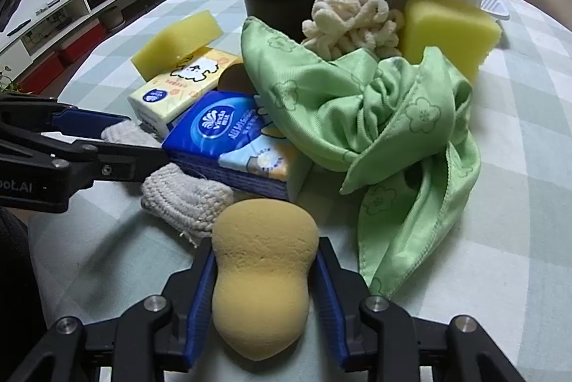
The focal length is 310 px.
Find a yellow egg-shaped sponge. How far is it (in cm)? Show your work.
Position in the image: (265, 242)
Opposite edges: (217, 279), (306, 279)
Apparent size = 306 - 217 = 89 px
Actual size: about 2.9 cm
Depth = focal length * actual size / apparent size = 310 * 2.9 / 89 = 10.1 cm
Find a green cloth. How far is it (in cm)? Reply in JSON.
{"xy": [357, 119], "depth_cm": 11.3}
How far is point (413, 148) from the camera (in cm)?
10.1
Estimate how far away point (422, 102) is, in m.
0.095
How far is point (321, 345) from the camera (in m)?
0.102
